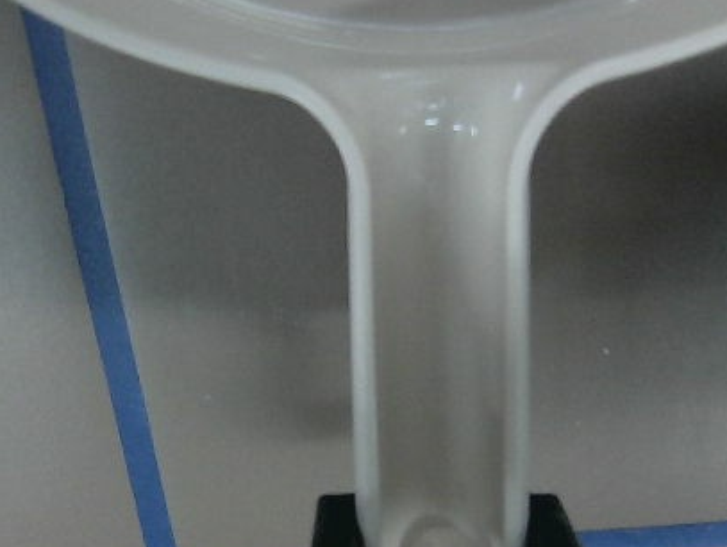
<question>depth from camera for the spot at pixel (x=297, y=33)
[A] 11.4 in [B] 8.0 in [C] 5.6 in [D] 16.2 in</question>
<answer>[B]</answer>
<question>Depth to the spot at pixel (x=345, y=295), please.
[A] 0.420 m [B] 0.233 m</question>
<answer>[B]</answer>
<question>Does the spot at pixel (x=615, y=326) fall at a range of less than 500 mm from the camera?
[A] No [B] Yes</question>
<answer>[B]</answer>
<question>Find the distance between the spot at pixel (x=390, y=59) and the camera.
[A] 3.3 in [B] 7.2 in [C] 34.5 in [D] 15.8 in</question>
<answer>[B]</answer>
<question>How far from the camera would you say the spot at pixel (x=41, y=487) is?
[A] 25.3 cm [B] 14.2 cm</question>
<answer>[A]</answer>
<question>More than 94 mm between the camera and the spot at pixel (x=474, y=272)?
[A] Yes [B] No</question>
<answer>[A]</answer>
